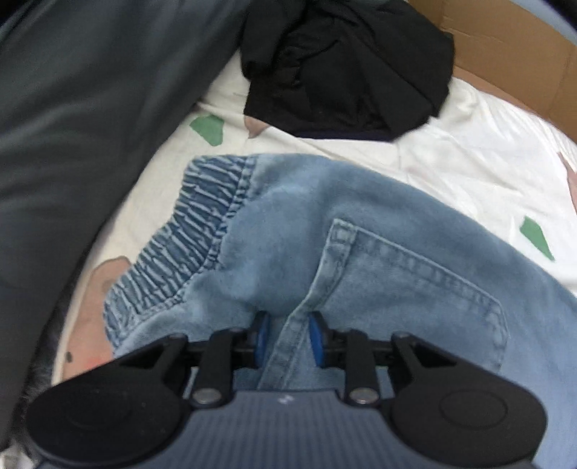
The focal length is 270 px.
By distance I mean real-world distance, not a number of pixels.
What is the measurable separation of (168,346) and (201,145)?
0.670 ft

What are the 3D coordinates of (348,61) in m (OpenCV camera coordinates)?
(0.060, -0.184, 0.207)

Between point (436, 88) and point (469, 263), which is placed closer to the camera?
point (469, 263)

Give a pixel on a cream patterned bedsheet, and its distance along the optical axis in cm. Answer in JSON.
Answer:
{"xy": [450, 152], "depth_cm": 21.0}

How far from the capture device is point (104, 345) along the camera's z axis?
161 millimetres

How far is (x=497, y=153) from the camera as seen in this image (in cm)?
20.9

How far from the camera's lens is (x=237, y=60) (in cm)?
23.7

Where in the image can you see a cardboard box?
[511, 47]

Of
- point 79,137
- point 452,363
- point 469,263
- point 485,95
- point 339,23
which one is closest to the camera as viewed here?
point 452,363

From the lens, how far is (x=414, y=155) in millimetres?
211

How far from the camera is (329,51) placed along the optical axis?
20.9 cm

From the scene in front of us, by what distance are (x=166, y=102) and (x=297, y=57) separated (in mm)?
136

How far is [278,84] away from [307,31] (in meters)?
0.074

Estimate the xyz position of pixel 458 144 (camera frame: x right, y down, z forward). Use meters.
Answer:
(0.172, -0.106, 0.210)

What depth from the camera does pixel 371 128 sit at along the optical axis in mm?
213

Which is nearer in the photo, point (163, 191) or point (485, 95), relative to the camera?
point (163, 191)

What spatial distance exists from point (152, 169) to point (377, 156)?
209 mm

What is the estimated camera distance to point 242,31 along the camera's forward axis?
0.701ft

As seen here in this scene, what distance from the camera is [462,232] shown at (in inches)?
5.10
